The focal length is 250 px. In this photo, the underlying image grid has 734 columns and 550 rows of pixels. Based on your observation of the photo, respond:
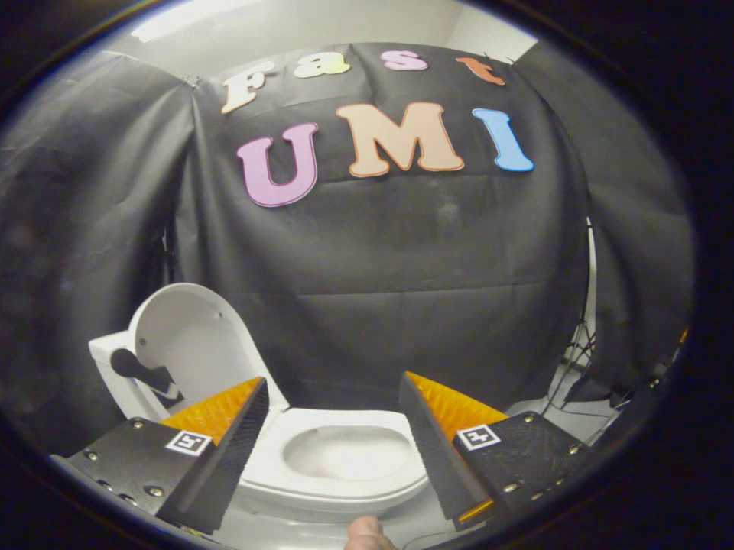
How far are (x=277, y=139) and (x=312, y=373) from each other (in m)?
0.94

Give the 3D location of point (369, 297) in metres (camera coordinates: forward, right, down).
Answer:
(0.714, 0.008, 0.074)

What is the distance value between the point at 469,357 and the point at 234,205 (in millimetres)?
957

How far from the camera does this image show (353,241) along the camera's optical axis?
2.365ft

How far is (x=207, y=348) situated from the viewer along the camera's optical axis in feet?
1.35

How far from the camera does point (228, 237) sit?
759 millimetres

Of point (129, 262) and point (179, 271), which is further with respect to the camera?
point (179, 271)

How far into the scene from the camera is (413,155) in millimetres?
680

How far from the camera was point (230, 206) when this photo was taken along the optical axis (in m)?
0.76

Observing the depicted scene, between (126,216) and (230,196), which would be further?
(230,196)

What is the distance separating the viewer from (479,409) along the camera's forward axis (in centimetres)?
9.6

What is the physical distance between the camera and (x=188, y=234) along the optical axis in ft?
2.24

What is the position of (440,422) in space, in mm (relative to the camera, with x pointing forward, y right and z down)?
(88, 35, 73)

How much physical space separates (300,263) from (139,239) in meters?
0.54

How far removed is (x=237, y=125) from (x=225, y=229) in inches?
20.69

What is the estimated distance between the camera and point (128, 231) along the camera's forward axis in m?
0.48
